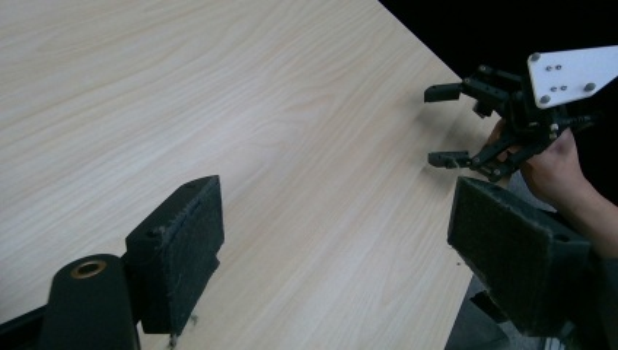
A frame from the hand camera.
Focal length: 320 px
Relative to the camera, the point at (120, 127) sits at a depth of 25.1 centimeters.
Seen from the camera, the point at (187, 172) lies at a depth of 25.6 centimeters.
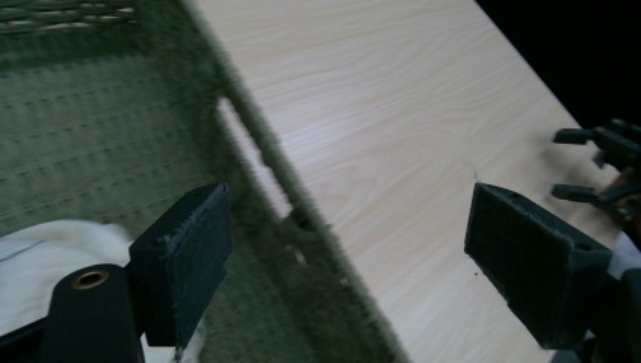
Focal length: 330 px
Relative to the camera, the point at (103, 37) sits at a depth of 27.2 centimeters.
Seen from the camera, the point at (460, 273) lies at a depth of 31.6 centimeters.
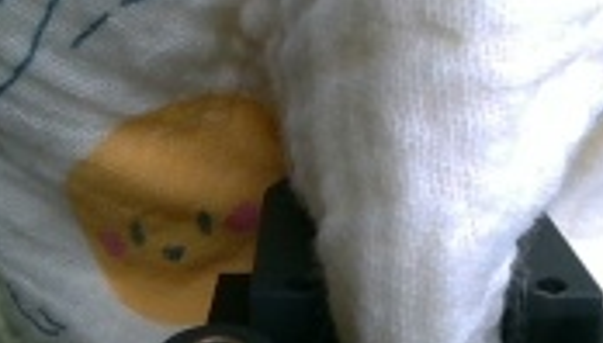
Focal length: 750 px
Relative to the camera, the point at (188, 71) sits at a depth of 9.8 centimeters.
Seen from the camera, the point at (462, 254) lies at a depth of 7.2 centimeters.
